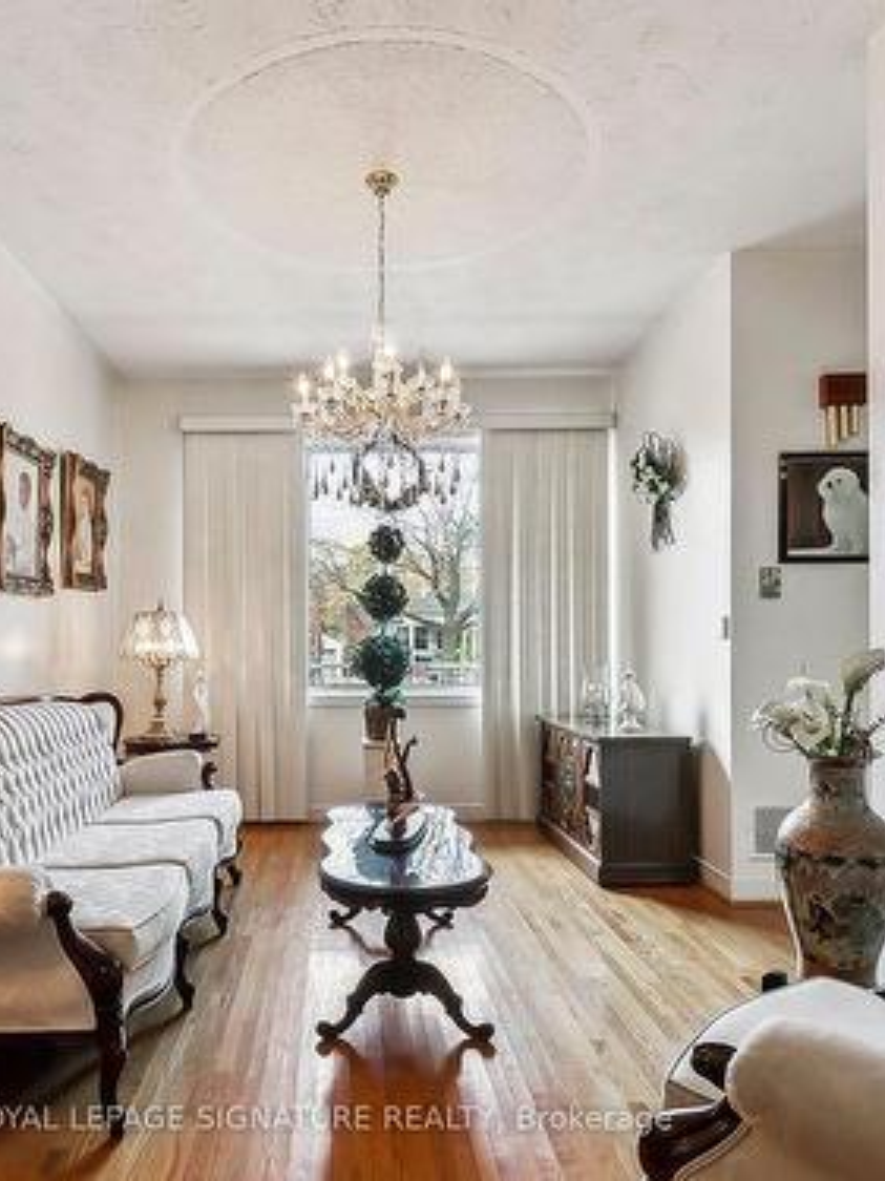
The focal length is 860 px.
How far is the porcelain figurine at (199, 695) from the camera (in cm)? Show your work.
Edge pixels: (198, 665), (202, 733)
Actual size ≈ 40.8 cm
Size in pixels = sqrt((202 - 198)^2 + (733 - 665)^2) = 68 px
Depth = focal length * actual size / size in pixels = 860 * 40.8 / 68 = 516.0 cm
